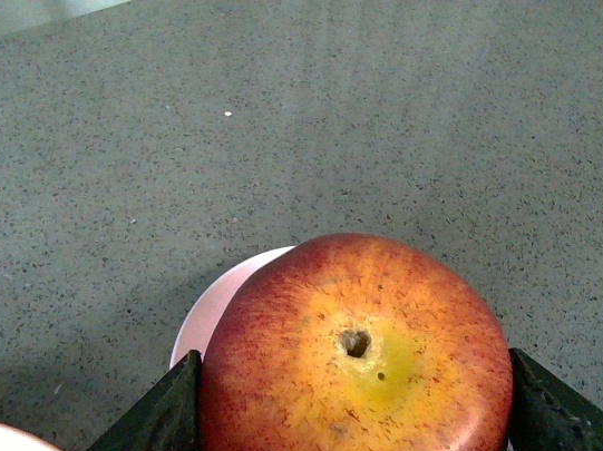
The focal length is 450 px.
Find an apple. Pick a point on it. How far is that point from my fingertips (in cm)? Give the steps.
Where the fingertips would meet: at (345, 367), depth: about 10.2 cm
Apple: at (356, 390), depth: about 8.1 cm
Ahead = object depth - fingertip depth = 8.1 - 10.2 = -2.1 cm
Right of the fingertips: about 0.0 cm
Down from the fingertips: about 0.0 cm
Total distance = sqrt(ahead^2 + right^2 + down^2) = sqrt((-2.1)^2 + 0.0^2 + 0.0^2) = 2.1 cm
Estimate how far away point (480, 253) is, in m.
0.270
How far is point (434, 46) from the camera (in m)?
0.378
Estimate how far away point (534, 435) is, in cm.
7.9
